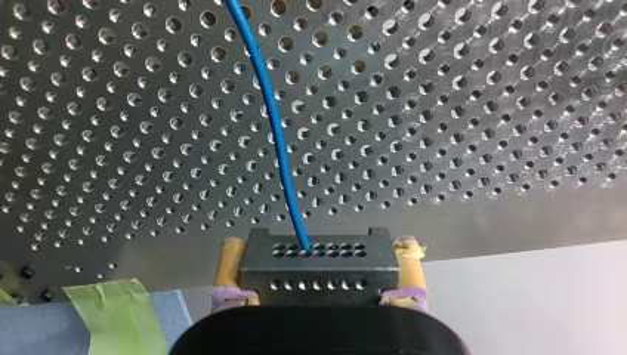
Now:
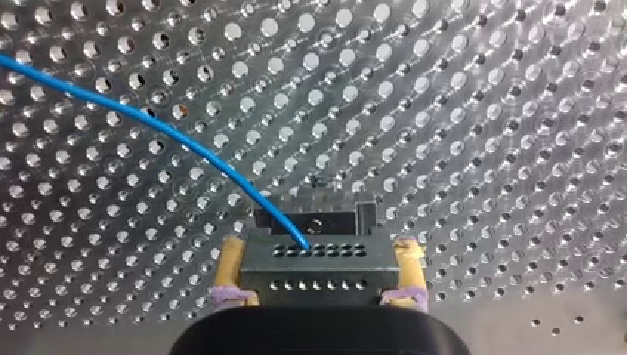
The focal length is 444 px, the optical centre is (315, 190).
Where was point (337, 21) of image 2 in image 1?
out of view
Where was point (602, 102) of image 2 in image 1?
out of view
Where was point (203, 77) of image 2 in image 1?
out of view
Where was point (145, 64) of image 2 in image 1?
out of view
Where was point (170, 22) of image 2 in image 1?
out of view
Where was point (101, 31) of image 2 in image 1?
out of view
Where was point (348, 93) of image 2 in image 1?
out of view
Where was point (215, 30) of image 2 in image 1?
out of view
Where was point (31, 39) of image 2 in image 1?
out of view
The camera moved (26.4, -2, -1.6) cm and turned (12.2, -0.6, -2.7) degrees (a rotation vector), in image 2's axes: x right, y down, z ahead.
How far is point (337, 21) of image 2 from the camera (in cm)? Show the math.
Match in image 1: out of view, so can't triangulate
Depth ≈ 24.9 cm
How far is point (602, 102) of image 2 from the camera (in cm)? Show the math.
Match in image 1: out of view, so can't triangulate
Depth ≈ 26.5 cm
